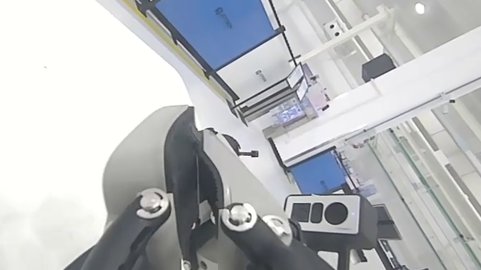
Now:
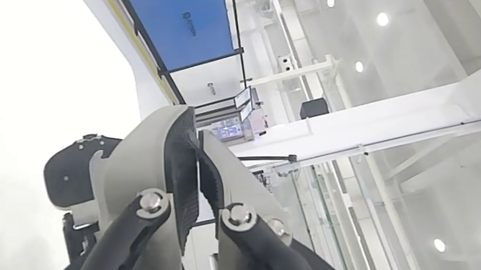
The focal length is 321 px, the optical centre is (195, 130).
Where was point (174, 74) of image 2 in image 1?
[220, 72]
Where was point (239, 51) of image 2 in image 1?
[281, 30]
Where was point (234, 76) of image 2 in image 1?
[282, 57]
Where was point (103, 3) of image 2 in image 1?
[139, 23]
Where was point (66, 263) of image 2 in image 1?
hidden
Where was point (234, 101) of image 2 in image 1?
[287, 83]
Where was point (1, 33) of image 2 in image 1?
[60, 74]
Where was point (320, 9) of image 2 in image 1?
out of view
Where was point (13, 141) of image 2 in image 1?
[92, 168]
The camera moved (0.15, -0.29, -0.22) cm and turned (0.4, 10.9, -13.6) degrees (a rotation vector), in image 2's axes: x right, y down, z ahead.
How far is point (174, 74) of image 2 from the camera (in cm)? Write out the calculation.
In image 1: (220, 72)
Lens distortion: small
Without the rotation = (220, 72) rotated by (-0.4, -10.9, 13.6) degrees = (172, 75)
Parallax in x = 172 - 174 = -2 px, too small to triangulate
Estimated depth ~ 387.5 cm
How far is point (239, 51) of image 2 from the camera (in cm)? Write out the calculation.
In image 1: (281, 30)
Lens distortion: small
Without the rotation = (281, 30) rotated by (-0.4, -10.9, 13.6) degrees = (238, 51)
Parallax in x = 238 - 239 = -1 px, too small to triangulate
Estimated depth ~ 362.9 cm
